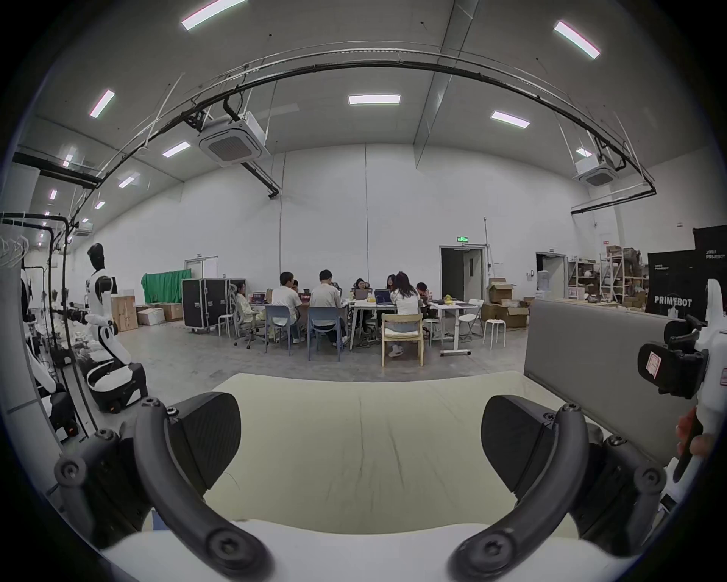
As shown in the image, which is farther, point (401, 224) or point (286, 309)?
point (401, 224)

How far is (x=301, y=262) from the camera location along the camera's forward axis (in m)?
6.049

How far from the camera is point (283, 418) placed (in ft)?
2.828

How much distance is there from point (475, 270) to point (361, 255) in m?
3.707

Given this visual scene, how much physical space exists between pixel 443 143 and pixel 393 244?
3905 mm

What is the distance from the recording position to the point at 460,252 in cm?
671.2

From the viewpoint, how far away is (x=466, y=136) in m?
5.035

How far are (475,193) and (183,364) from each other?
8300mm

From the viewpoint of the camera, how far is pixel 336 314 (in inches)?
119.17

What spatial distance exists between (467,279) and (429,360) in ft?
15.656

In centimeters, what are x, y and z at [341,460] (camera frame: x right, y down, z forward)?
(-8.0, 60.6, 61.6)

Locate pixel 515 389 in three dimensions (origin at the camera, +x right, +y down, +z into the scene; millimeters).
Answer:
(881, 570, 972)

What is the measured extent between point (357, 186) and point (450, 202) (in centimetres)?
285.6

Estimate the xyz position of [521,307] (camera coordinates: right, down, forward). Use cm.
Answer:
(403.3, 39.8, 456.2)

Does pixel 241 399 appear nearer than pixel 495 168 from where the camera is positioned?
Yes

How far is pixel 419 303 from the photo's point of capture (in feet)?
9.665

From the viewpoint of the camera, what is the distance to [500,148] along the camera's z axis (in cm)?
525.6

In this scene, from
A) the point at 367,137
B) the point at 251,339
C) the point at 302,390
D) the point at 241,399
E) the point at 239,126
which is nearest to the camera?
the point at 241,399

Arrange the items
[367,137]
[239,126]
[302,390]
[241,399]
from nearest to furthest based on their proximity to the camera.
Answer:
[241,399]
[302,390]
[239,126]
[367,137]

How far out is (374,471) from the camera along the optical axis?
0.559 m

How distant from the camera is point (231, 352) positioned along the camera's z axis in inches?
125.52

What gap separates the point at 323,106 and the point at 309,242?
3801 mm

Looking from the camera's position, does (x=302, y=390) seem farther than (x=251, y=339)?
No
